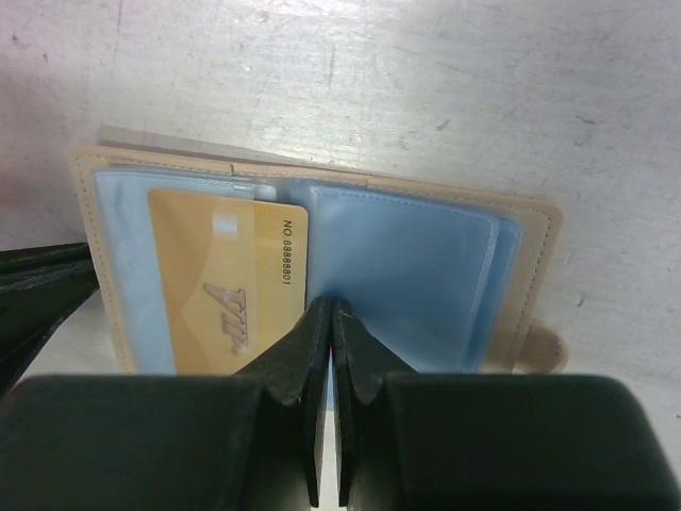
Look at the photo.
Q: Which object lies further away from the lens, point [83, 314] or point [551, 38]?
A: point [83, 314]
Q: Of point [562, 67] and point [94, 363], which sits deeper in the scene?
A: point [94, 363]
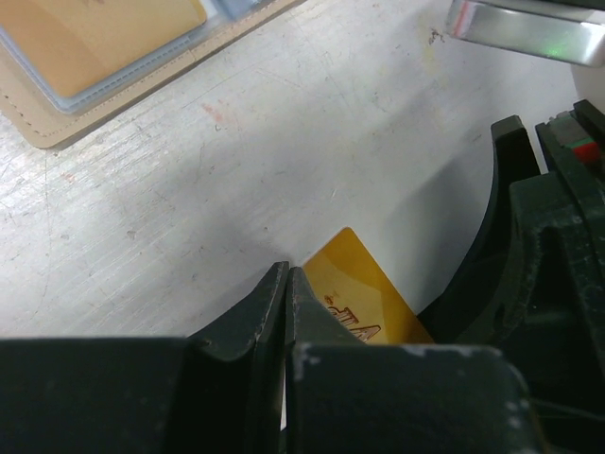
Q: Which object lies further away from the lens, point [157, 148] or point [419, 329]?
A: point [419, 329]
Q: Of point [109, 386] and point [582, 148], which sits deeper in the scene?
A: point [582, 148]
